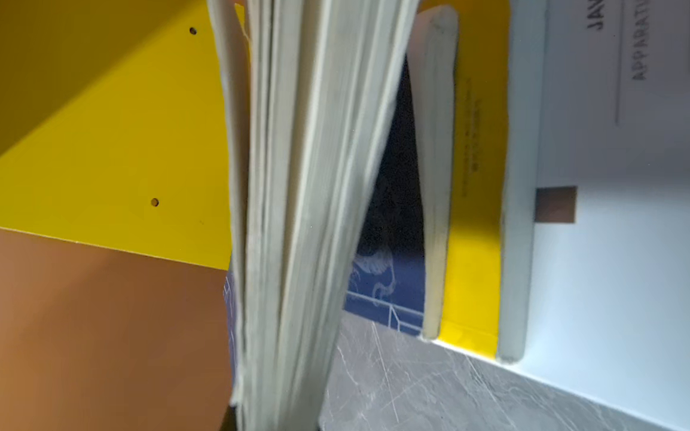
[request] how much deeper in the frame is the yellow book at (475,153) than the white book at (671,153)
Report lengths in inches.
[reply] 1.4 inches.
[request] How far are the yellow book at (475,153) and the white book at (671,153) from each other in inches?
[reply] 2.2 inches.
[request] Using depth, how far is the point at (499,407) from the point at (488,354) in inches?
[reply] 8.6 inches.
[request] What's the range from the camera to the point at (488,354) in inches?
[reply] 6.1 inches.
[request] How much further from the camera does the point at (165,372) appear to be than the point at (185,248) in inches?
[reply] 12.6 inches.
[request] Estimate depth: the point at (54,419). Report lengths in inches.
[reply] 20.3 inches.
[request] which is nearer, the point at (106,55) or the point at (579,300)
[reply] The point at (579,300).
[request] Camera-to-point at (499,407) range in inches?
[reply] 13.6 inches.
